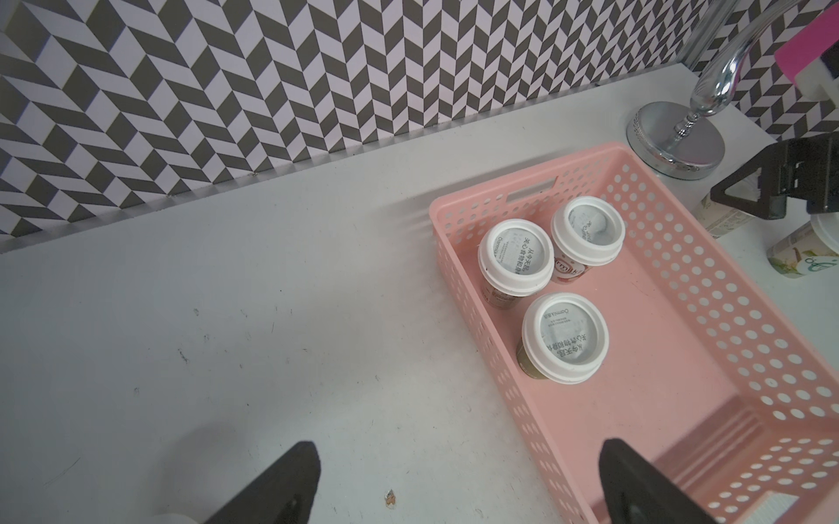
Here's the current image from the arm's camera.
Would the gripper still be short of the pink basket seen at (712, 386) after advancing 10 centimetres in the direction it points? yes
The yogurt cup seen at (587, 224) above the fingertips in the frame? yes
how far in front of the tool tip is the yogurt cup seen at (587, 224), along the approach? roughly 24 centimetres
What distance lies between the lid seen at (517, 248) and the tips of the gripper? roughly 22 centimetres
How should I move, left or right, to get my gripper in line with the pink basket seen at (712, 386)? right
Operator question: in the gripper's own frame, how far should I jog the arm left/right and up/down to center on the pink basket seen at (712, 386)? 29 centimetres to the right; 15 centimetres down
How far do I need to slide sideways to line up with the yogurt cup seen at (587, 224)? 15 centimetres to the right
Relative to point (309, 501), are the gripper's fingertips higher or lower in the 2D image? higher
